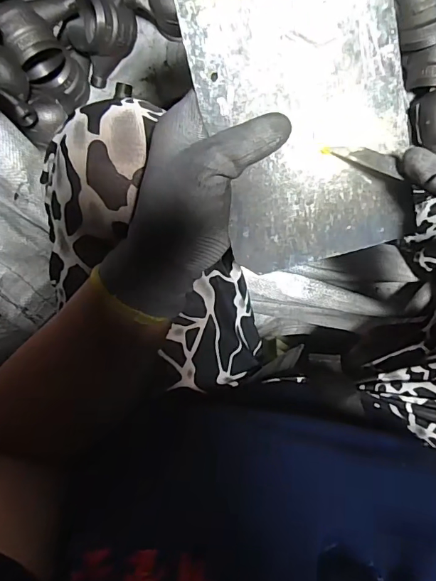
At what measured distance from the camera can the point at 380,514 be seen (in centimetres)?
22.5

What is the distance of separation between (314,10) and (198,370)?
256 millimetres

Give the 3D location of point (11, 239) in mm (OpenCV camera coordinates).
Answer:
(-190, -49, 409)

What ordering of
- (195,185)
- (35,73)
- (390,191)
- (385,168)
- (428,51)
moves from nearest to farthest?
1. (195,185)
2. (385,168)
3. (390,191)
4. (428,51)
5. (35,73)

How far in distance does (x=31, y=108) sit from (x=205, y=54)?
0.433 meters

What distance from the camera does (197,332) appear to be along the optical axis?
1.098 ft

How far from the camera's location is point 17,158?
411 millimetres

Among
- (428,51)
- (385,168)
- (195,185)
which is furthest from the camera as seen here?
(428,51)

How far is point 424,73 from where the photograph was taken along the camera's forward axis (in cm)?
57.4

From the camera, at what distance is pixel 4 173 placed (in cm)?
41.0

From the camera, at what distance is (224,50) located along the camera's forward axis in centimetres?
22.3

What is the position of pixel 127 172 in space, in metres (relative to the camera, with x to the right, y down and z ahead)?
(-0.054, -0.072, 0.262)

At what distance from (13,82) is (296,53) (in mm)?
454

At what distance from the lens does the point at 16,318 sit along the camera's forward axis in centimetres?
46.7

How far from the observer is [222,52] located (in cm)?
22.3

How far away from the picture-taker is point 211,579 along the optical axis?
0.185m

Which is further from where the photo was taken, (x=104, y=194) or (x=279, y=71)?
(x=104, y=194)

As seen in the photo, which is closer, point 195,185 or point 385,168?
point 195,185

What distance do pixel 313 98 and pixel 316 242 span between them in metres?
0.085

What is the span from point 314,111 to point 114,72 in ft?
1.842

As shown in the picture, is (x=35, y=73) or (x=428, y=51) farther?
(x=35, y=73)

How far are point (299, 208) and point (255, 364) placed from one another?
0.643 ft

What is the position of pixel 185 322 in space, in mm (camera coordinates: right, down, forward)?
(-23, 21, 322)
